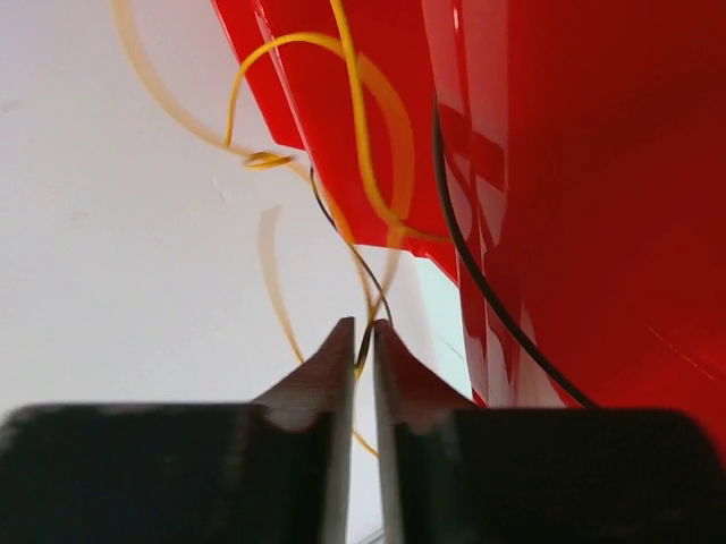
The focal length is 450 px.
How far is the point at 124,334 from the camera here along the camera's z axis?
375 millimetres

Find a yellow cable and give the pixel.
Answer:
(361, 115)

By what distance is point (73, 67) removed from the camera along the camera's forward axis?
9.83 inches

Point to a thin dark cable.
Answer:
[364, 265]

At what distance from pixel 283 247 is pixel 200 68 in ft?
0.514

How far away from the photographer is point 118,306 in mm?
356

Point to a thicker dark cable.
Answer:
[477,272]

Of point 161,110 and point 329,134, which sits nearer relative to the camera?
point 329,134

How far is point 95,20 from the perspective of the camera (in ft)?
0.792

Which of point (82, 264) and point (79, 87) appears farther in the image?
point (82, 264)

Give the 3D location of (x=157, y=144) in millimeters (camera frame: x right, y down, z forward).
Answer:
(-140, -87, 293)

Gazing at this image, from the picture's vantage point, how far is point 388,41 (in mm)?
162

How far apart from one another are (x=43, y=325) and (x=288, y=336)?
0.209m

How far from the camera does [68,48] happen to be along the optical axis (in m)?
0.244

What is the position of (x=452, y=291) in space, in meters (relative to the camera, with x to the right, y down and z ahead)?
(0.073, 0.015, 0.387)

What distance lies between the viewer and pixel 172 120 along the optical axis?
28.8 centimetres

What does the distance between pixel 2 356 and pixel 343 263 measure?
0.284 m

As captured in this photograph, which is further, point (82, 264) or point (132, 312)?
point (132, 312)

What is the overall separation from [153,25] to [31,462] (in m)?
0.290

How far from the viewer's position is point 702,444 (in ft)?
0.105
